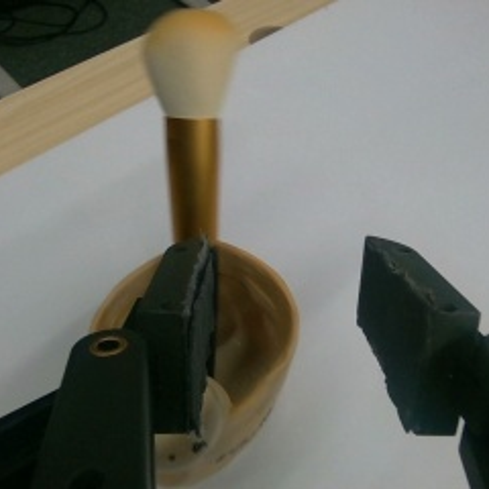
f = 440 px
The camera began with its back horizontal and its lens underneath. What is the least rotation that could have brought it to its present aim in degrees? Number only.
33
